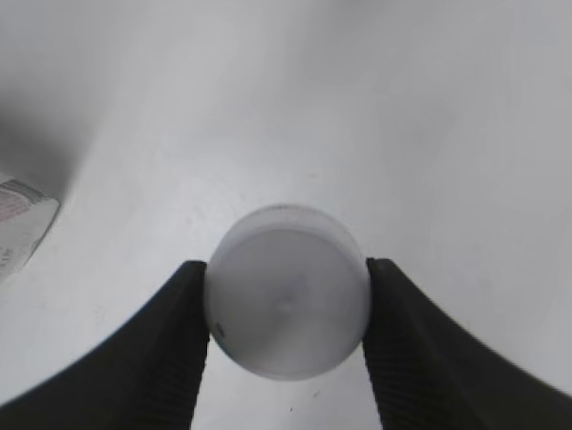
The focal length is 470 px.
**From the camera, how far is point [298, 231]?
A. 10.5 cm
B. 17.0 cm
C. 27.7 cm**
A.

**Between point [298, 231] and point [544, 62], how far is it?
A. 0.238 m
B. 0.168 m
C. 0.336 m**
A.

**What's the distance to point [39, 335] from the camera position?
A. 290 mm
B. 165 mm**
A.

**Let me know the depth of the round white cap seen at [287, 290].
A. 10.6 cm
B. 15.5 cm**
A.

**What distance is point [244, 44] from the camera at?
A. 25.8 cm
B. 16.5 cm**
A.

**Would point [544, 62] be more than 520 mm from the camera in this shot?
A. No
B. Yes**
A.

